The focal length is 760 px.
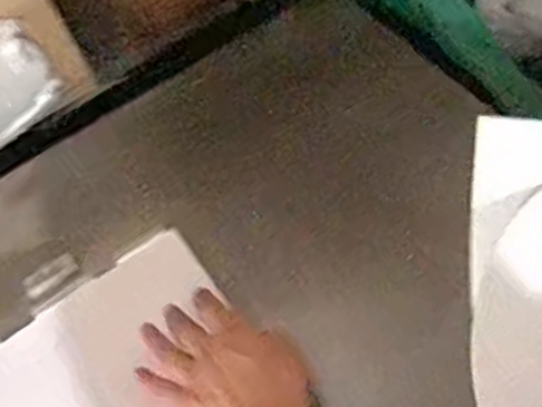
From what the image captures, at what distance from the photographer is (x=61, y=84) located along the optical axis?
0.97m

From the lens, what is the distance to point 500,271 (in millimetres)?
426

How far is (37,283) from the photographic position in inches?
32.31

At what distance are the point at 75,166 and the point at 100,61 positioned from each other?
0.18 m

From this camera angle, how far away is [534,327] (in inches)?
16.47

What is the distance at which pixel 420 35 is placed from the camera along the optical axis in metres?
0.86

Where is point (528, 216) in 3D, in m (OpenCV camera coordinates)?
(0.149, 0.008, 0.429)

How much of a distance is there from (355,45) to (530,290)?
522 millimetres

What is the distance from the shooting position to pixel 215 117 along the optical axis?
2.901ft

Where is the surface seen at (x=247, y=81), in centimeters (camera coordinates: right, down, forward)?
(-2.6, -14.2, 90.0)

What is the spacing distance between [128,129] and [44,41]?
13.0 centimetres

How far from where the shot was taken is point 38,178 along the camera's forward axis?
894mm

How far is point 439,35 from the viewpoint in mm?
836

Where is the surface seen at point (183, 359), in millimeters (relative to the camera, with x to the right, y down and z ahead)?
(-67, 125, 659)

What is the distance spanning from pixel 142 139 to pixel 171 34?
19.3cm

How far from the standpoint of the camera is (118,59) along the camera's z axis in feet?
3.34
